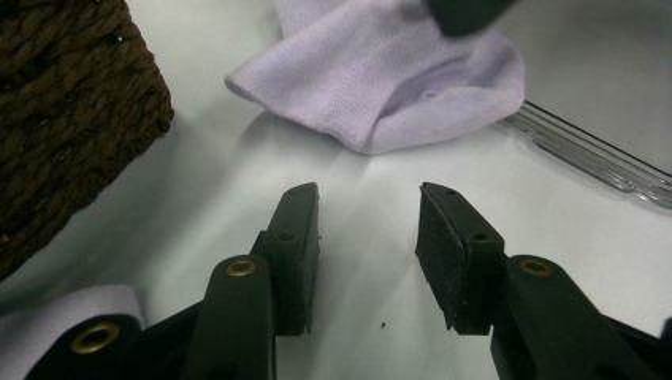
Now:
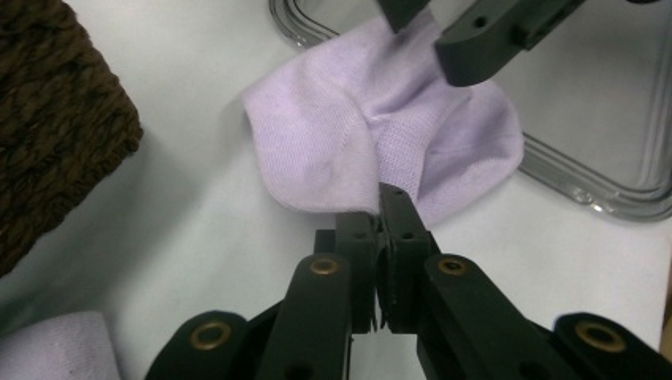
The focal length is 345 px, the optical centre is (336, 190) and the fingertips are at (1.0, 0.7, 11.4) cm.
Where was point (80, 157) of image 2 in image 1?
[114, 133]
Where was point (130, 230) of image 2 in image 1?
[161, 208]
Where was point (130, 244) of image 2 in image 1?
[161, 222]
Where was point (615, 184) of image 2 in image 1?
[660, 171]
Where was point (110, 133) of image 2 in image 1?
[143, 111]
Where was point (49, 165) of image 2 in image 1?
[87, 139]
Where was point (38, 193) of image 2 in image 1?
[75, 167]
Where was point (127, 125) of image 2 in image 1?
[160, 105]
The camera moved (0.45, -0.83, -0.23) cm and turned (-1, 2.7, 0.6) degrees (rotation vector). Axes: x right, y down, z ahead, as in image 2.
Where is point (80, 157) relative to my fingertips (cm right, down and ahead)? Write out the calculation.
In image 1: (114, 133)
Lens distortion: small
With the camera's turn undone = (114, 133) rotated by (1, -2.7, -0.6) degrees = (89, 127)
Shift in y = 127 - 157 = -30 px
Pixels from centre = 127 - 190 = -63 px
Depth = (focal length * move down - pixels from centre * move ahead) / shift = (345 * (-0.83) - (-63) * (-0.23)) / (-30) = (-286.35 - 14.49) / (-30) = -300.84 / (-30) = 10.0 cm
Right of the camera = (x - centre x) * depth / focal length = (80 - 336) * 10.0 / 345 = -7.4 cm
Down from the camera = (y - centre y) * depth / focal length = (157 - 190) * 10.0 / 345 = -1.0 cm
From the fingertips = (right, down, depth) - fingertips = (-7.4, -1.0, 10.0) - (1.0, 0.7, 11.4) = (-8.4, -1.7, -1.4) cm
Would closing now pinch that exact spot? no
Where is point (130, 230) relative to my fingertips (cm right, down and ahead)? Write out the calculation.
In image 1: (161, 208)
Lens distortion: small
With the camera's turn undone = (161, 208) rotated by (1, -2.7, -0.6) degrees = (140, 204)
Shift in y = 204 - 230 = -26 px
Pixels from centre = 204 - 190 = 14 px
Depth = (focal length * move down - pixels from centre * move ahead) / shift = (345 * (-0.83) - 14 * (-0.23)) / (-26) = (-286.35 - (-3.22)) / (-26) = -283.13 / (-26) = 10.9 cm
Right of the camera = (x - centre x) * depth / focal length = (130 - 336) * 10.9 / 345 = -6.5 cm
Down from the camera = (y - centre y) * depth / focal length = (230 - 190) * 10.9 / 345 = 1.3 cm
From the fingertips = (right, down, depth) - fingertips = (-6.5, 1.3, 10.9) - (1.0, 0.7, 11.4) = (-7.5, 0.6, -0.5) cm
Would closing now pinch that exact spot? no
